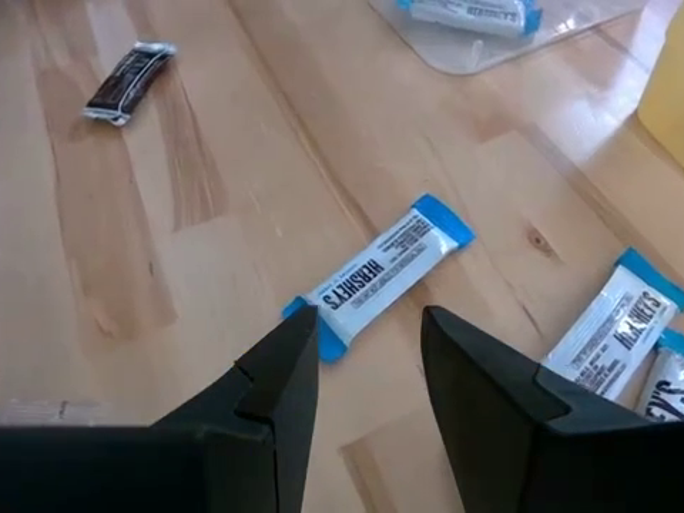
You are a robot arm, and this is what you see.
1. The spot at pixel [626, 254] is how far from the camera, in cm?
That's 20.8 cm.
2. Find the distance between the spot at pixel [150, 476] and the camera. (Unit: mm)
Roughly 34 mm.
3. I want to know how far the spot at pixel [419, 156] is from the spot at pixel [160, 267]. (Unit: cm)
Best guess: 14.7 cm.
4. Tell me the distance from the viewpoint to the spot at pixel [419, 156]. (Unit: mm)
Roughly 255 mm from the viewpoint.
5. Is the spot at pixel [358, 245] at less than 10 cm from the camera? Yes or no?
No.
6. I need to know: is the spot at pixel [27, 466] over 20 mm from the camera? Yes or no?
Yes.
